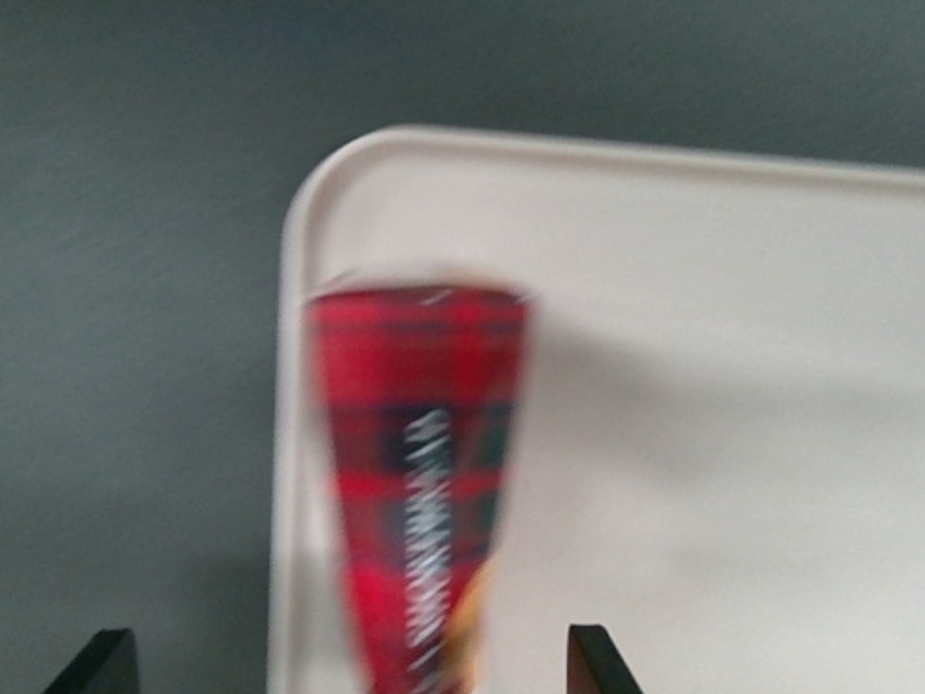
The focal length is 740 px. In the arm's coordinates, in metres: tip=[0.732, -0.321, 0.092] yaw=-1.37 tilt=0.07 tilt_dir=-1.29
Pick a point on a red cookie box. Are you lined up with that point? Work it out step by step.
Red cookie box: pixel (423, 560)
Spot straight below the gripper: (347, 634)
Error right in the image ~ 0.016 m
Error up in the image ~ 0.022 m
Image right, in the arm's axes = (cos(yaw), sin(yaw)) = (cos(-1.37), sin(-1.37)) = (0.199, -0.980)
Image up, in the arm's axes = (-sin(yaw), cos(yaw)) = (0.980, 0.199)
Move = error right * image right + error up * image up = 0.016 * (0.199, -0.980) + 0.022 * (0.980, 0.199) = (0.025, -0.011) m
Goal = tip + move = (0.732, -0.321) + (0.025, -0.011) = (0.757, -0.332) m
Distance to move = sqrt(0.025**2 + (-0.011)**2) = 0.027 m
Lined up (within 0.02 m)? 0.027 >= 0.02, so no
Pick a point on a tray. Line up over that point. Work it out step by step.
Tray: pixel (776, 408)
Spot straight below the gripper: (347, 634)
Error right in the image ~ 0.143 m
Error up in the image ~ 0.033 m
Image right, in the arm's axes = (cos(yaw), sin(yaw)) = (cos(-1.37), sin(-1.37)) = (0.199, -0.980)
Image up, in the arm's axes = (-sin(yaw), cos(yaw)) = (0.980, 0.199)
Move = error right * image right + error up * image up = 0.143 * (0.199, -0.980) + 0.033 * (0.980, 0.199) = (0.061, -0.134) m
Goal = tip + move = (0.732, -0.321) + (0.061, -0.134) = (0.793, -0.455) m
Distance to move = sqrt(0.061**2 + (-0.134)**2) = 0.147 m
Lined up before the move (within 0.02 m)? 0.147 >= 0.02, so no
